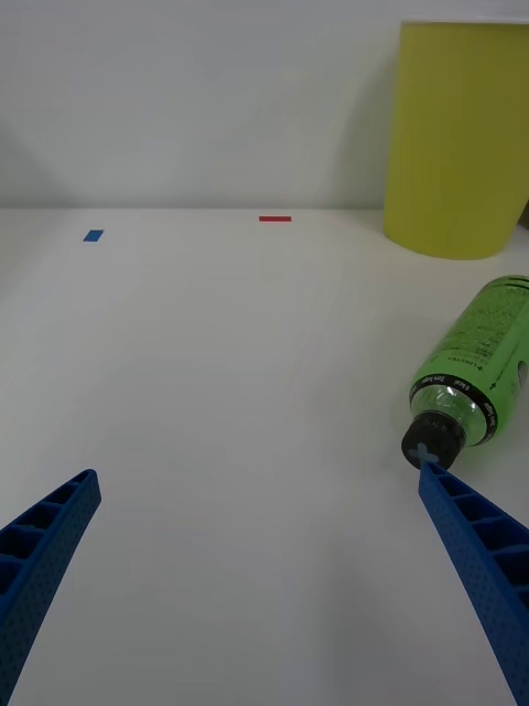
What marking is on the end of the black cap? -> A bluish-grey cross or X
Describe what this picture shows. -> Between two blue gripper fingers, a white surface holds a green bottle with a black cap lying on its side at the right, a tall yellow cylindrical container behind it, and small blue and red marks near the back.
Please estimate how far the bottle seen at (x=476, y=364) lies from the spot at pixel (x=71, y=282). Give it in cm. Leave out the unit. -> 40.6
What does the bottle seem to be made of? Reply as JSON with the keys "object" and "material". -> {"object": "bottle", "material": "plastic"}
